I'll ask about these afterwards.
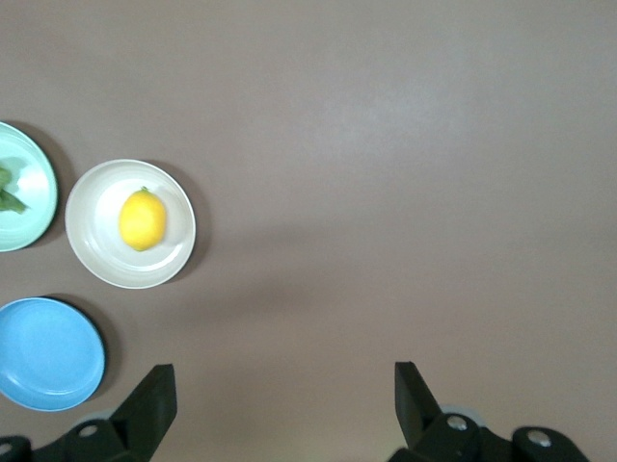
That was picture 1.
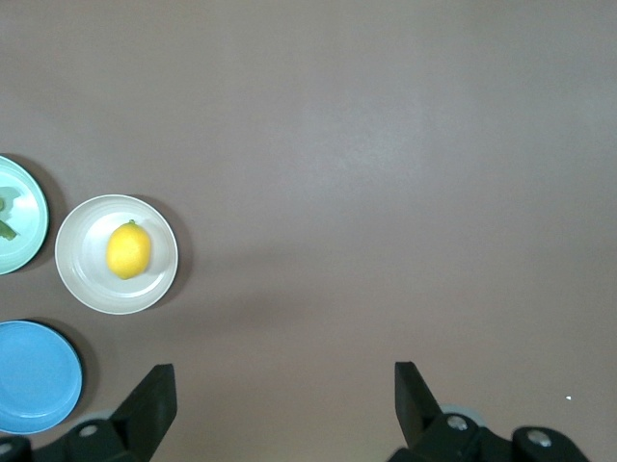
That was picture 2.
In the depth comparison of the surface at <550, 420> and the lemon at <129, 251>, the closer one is the lemon at <129, 251>.
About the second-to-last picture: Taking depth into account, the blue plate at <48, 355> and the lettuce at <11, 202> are 25.9 centimeters apart.
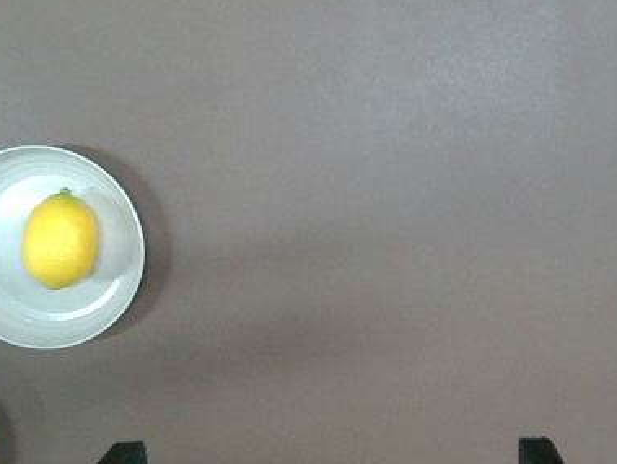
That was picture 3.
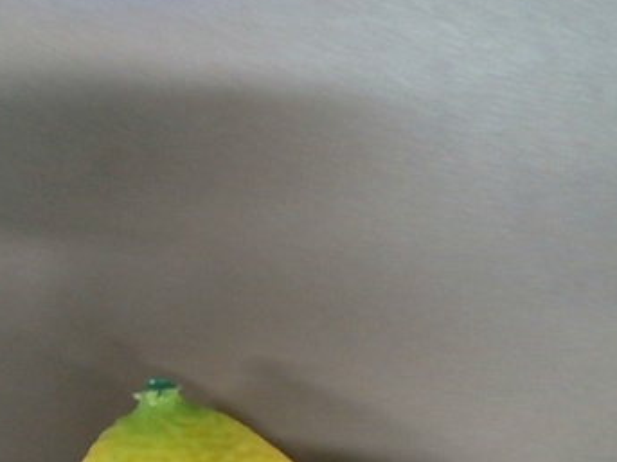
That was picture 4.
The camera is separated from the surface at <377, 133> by 14.7 centimeters.
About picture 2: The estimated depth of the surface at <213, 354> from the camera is 64.8 centimeters.
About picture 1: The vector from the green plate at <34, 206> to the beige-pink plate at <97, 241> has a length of 11.3 centimeters.
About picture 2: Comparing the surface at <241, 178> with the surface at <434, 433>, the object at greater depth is the surface at <241, 178>.
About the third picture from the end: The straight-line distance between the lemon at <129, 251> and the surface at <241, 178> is 20.6 centimeters.
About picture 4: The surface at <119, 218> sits 14.9 centimeters from the camera.
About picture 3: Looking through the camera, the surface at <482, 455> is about 64.7 centimeters away.
